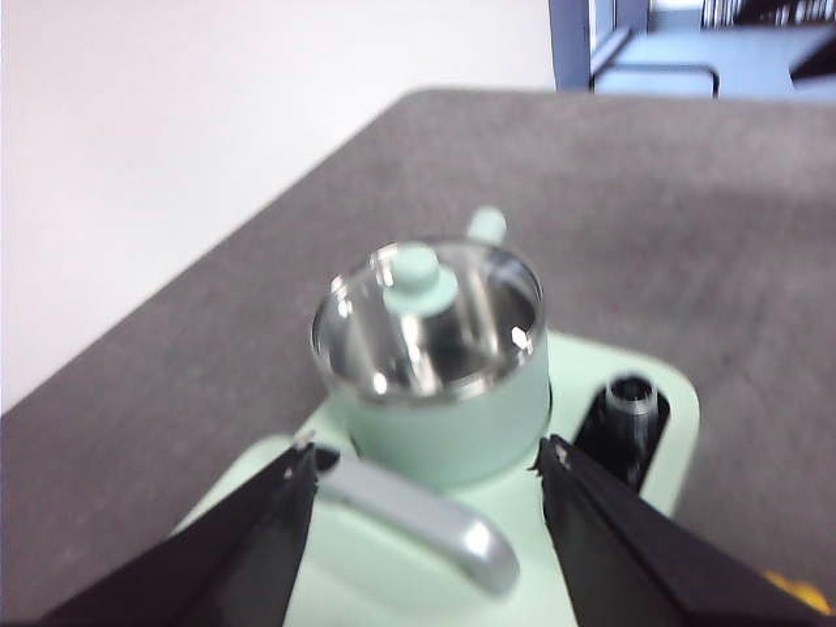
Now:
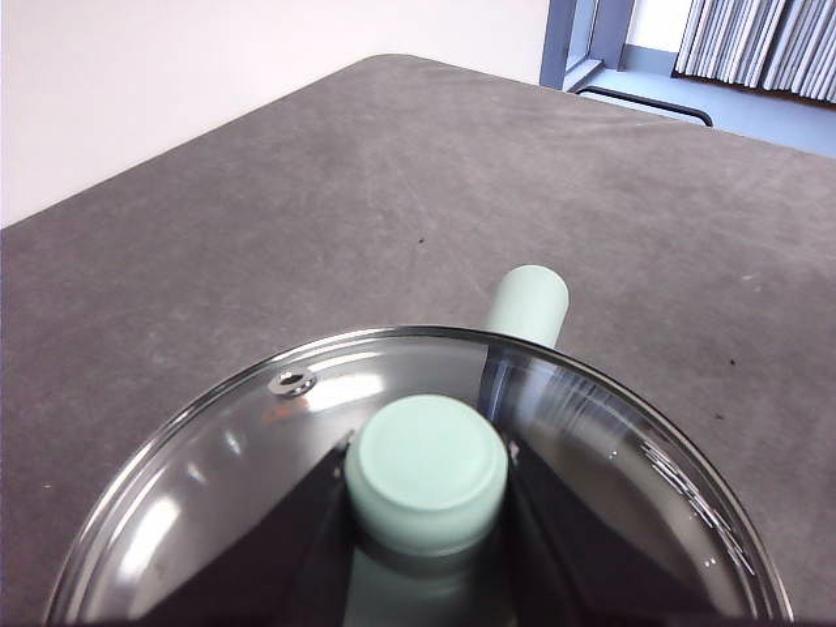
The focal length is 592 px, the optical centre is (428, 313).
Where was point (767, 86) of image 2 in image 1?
[799, 21]
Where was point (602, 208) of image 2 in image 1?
[570, 172]
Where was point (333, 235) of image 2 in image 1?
[393, 225]
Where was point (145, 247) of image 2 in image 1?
[283, 252]
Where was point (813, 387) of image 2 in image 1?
[694, 257]
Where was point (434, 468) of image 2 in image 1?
[414, 259]
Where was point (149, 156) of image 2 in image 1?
[270, 198]
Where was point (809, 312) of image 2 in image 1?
[703, 213]
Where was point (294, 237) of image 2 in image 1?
[369, 230]
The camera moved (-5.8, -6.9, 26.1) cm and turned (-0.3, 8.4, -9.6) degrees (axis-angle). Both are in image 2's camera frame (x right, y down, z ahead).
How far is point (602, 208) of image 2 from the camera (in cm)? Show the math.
Match in image 1: (570, 172)
Lens distortion: small
Without the rotation = (570, 172) rotated by (0.3, -8.4, 9.6) degrees = (502, 190)
Parallax in x = 502 - 602 = -100 px
Pixels from centre = 502 - 428 = 74 px
Depth = (focal length * move right - pixels from centre * move ahead) / parallax = (592 * (-5.8) - 74 * 26.1) / (-100) = (-3433.6 - 1931.4) / (-100) = -5365 / (-100) = 53.6 cm
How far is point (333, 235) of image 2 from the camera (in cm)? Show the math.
Match in image 1: (393, 225)
Lens distortion: small
Without the rotation = (393, 225) rotated by (0.3, -8.4, 9.6) degrees = (321, 208)
Parallax in y = 208 - 235 = -27 px
Pixels from centre = 208 - 313 = -105 px
Depth = (focal length * move down - pixels from centre * move ahead) / parallax = (592 * (-6.9) - (-105) * 26.1) / (-27) = (-4084.8 - (-2740.5)) / (-27) = -1344.3 / (-27) = 49.8 cm
